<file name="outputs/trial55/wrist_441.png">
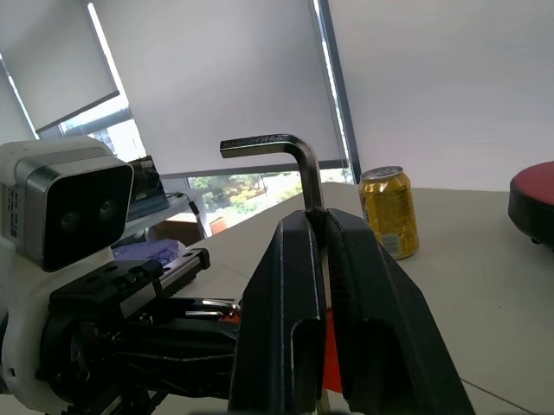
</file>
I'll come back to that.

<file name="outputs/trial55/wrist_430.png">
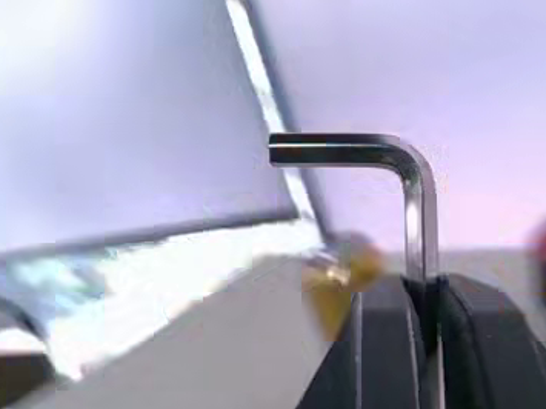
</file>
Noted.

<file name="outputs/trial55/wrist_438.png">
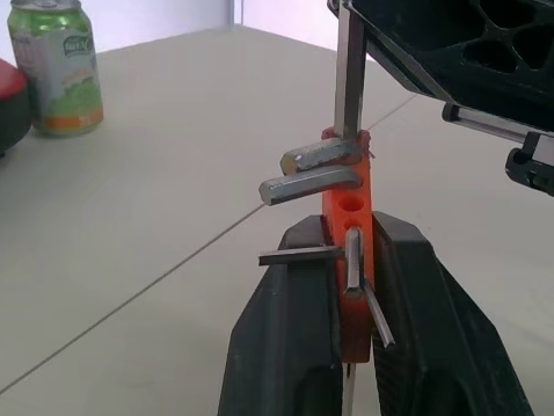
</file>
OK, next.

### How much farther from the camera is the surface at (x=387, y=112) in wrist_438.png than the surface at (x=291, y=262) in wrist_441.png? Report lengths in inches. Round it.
18 inches.

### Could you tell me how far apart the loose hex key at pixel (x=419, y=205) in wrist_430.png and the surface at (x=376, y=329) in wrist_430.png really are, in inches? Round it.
1 inch.

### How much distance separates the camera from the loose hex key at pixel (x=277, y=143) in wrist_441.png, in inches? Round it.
4 inches.

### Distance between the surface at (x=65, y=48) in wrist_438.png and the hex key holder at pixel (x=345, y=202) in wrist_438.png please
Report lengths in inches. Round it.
15 inches.

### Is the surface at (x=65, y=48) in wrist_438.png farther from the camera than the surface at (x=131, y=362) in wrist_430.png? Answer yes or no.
No.

